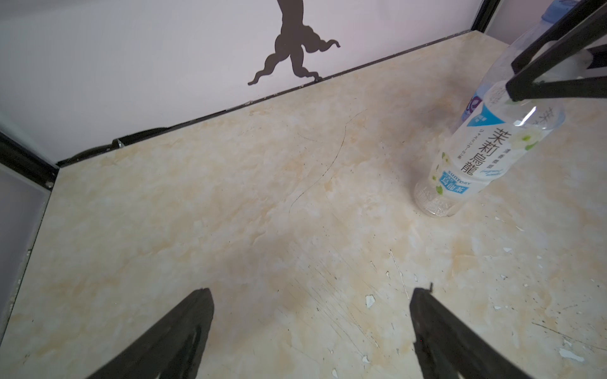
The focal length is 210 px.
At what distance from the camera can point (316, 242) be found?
30.7 centimetres

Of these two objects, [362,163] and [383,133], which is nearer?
[362,163]

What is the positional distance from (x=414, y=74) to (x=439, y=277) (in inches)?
17.67

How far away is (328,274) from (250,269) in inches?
4.20

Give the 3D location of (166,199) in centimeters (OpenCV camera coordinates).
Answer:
(-24.1, 2.9, 36.7)

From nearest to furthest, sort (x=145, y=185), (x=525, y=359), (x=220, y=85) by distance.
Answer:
(x=525, y=359) < (x=145, y=185) < (x=220, y=85)

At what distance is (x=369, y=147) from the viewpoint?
1.311ft

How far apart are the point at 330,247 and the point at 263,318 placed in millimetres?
119

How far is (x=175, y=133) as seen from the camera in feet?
1.510

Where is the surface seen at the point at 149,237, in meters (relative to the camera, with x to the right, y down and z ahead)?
(-0.243, 0.082, 0.329)

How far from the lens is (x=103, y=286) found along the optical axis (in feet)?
0.963

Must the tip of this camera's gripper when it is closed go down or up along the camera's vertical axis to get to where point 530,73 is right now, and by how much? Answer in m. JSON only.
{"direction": "up", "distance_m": 0.125}

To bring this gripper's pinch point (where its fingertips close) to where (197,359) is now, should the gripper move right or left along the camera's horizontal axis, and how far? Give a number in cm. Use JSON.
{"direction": "left", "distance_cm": 4.4}

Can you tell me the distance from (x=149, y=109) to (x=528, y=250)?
704mm

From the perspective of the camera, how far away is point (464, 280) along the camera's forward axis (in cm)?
26.7

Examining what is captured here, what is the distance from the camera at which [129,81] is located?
0.421 metres

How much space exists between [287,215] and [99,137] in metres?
0.461

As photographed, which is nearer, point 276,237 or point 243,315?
point 243,315

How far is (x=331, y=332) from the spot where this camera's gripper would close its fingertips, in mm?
193

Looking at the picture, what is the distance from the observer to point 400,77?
51.8cm

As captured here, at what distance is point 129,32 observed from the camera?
1.235ft

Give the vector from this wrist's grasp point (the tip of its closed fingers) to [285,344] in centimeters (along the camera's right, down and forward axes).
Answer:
(-2.4, 12.6, 14.9)

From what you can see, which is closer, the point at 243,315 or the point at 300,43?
the point at 243,315

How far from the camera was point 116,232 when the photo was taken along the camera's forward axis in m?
0.338

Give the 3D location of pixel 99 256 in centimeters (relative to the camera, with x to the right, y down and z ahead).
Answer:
(-31.0, 10.6, 31.8)

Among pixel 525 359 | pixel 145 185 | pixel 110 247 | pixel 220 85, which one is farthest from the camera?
pixel 220 85

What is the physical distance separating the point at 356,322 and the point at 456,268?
14.7cm
